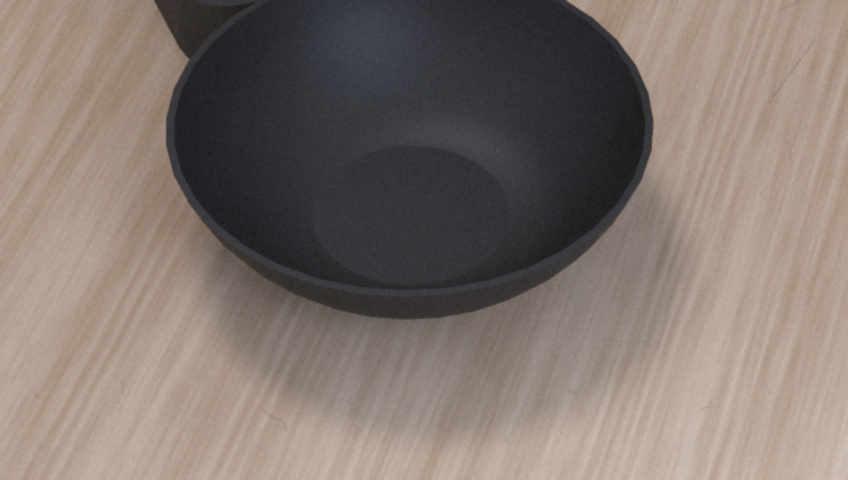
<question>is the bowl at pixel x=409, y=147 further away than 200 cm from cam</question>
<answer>no</answer>
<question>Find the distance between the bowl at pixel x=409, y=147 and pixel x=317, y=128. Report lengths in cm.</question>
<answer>3.6</answer>
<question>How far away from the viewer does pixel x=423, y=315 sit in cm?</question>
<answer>92.9</answer>
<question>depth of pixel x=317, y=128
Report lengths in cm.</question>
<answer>102.7</answer>
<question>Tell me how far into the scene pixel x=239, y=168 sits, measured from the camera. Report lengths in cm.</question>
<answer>99.9</answer>
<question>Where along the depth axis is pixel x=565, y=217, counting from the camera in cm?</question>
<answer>98.8</answer>
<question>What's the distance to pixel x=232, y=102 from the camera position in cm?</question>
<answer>100.7</answer>
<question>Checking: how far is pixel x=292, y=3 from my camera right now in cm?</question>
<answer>102.1</answer>
